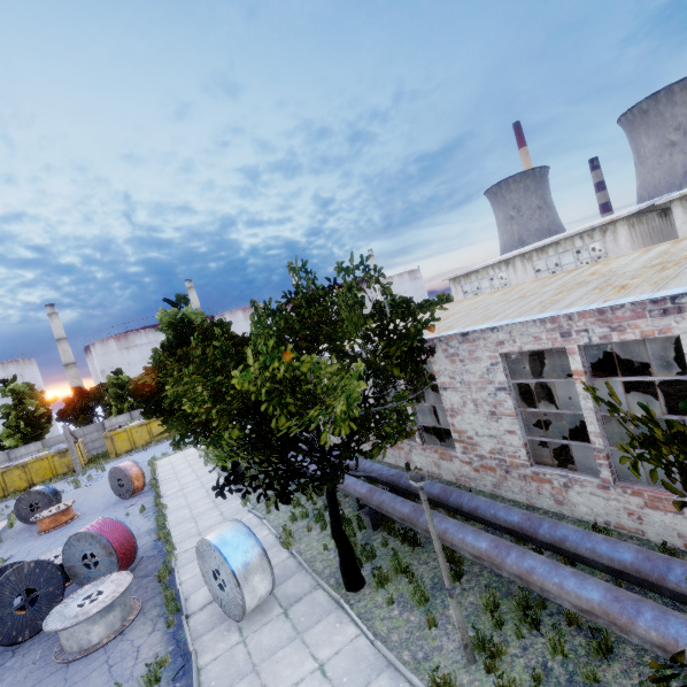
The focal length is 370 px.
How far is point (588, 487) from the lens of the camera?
27.4 ft

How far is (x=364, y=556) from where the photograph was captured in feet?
31.2

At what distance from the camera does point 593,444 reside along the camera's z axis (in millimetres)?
7996

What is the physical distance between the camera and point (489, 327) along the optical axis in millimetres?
9488

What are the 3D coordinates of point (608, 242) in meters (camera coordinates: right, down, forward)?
(18.88, -7.13, 25.93)

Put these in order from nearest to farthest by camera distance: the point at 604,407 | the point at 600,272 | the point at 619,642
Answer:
the point at 619,642, the point at 600,272, the point at 604,407

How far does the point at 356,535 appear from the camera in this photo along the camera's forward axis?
1091 cm

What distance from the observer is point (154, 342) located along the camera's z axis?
7539cm

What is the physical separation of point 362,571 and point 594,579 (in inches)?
216

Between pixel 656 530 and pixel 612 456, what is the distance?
1536 millimetres

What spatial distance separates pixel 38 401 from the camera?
4256 cm

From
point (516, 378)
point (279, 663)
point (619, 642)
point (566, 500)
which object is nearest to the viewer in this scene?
point (619, 642)

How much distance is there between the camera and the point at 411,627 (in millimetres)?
7172

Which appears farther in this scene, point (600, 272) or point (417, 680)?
point (600, 272)

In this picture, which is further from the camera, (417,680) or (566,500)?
(566,500)

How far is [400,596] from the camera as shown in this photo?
8.05m

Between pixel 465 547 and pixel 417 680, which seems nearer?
pixel 417 680

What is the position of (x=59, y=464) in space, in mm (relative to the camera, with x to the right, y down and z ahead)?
(-27351, 11712, 35777)

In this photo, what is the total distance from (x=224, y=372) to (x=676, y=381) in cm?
1772

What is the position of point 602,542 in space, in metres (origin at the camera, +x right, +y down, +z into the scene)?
(4.41, 3.40, 6.16)

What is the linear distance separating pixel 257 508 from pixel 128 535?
4.55 meters

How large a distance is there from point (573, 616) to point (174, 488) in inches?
805

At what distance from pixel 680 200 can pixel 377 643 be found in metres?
28.9
